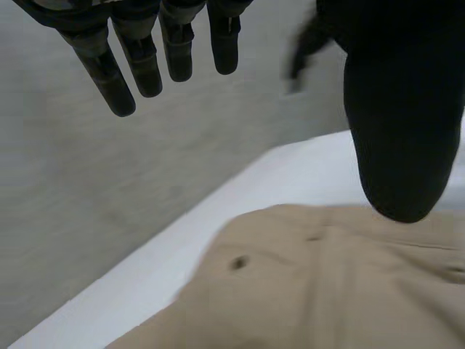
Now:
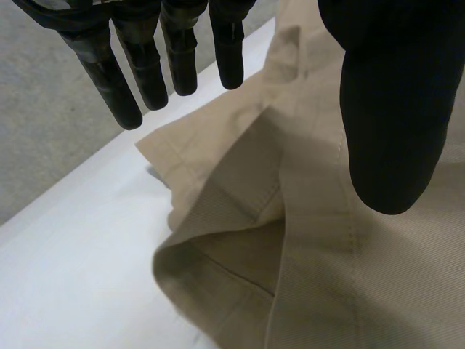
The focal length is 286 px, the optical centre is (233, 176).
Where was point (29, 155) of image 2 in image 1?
out of view
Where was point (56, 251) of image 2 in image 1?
out of view
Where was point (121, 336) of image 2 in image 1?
out of view
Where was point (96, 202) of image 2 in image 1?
out of view
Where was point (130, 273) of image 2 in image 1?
out of view
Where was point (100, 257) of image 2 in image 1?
out of view
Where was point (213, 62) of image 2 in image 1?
[167, 228]
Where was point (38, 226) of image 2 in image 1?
out of view
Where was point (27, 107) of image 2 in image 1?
out of view
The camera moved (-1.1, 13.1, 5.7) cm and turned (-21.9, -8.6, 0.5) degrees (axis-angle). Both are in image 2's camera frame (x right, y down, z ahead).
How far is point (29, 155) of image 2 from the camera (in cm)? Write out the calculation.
Match in image 1: out of view, so can't triangulate
Estimated depth: about 58.4 cm
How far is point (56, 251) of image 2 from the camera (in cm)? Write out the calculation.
Match in image 1: out of view, so can't triangulate
Estimated depth: about 33.3 cm
